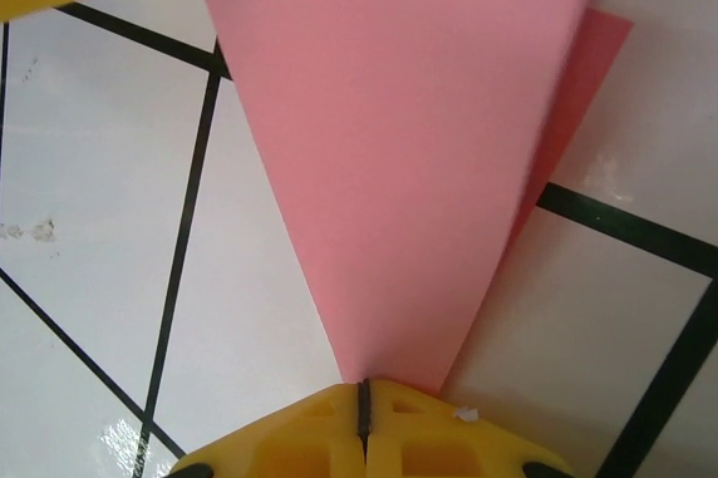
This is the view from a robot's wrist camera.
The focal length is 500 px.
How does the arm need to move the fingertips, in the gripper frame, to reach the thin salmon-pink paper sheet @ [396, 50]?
right by 0.4 centimetres, then up by 6.3 centimetres, then forward by 1.3 centimetres

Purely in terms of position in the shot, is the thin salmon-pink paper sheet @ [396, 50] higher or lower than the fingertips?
higher

